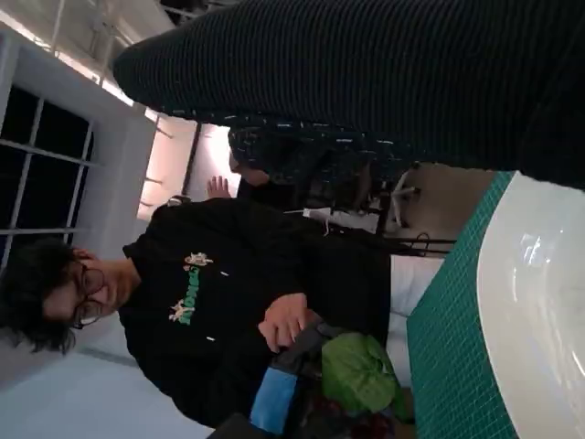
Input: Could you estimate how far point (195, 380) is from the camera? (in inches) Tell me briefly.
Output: Point (195, 380) sits 27.7 inches from the camera.
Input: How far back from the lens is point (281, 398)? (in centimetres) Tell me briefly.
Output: The camera sees point (281, 398) at a depth of 31.8 centimetres.
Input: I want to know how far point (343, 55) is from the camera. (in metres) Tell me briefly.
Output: Along the camera's viewing axis, point (343, 55) is 0.075 metres out.
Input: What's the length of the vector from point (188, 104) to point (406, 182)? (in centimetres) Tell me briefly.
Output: The Euclidean distance from point (188, 104) to point (406, 182) measures 210.1 centimetres.
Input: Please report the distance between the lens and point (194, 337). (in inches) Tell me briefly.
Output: Measured from the camera, point (194, 337) is 28.4 inches away.
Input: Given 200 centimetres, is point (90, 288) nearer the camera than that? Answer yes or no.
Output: yes
